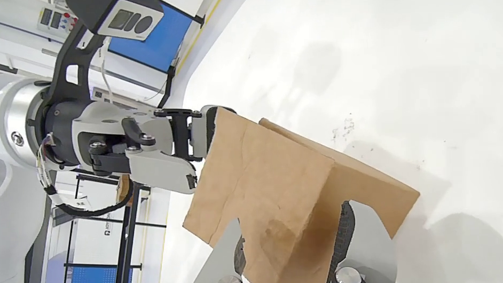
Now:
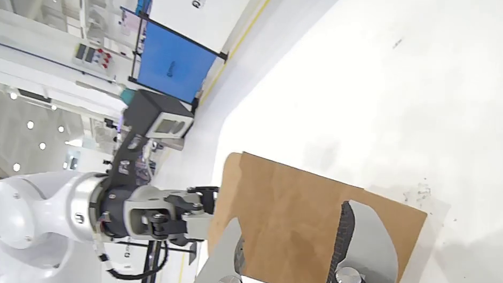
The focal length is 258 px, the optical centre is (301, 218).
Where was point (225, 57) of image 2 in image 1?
[201, 21]
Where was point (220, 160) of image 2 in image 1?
hidden
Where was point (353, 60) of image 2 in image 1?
[303, 4]
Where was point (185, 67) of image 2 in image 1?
[158, 32]
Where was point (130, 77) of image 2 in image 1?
hidden
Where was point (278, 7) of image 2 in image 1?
out of view
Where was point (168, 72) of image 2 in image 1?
hidden
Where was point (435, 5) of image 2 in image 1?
out of view
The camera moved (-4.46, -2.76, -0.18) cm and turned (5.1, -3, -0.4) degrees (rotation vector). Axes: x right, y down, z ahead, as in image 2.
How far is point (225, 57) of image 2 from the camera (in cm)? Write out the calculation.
Match in image 1: (201, 21)
Lens distortion: too large to triangulate
Depth by eye ≈ 329.9 cm
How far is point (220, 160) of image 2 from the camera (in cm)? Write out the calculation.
Match in image 1: hidden, so can't triangulate
Depth by eye ≈ 68.9 cm
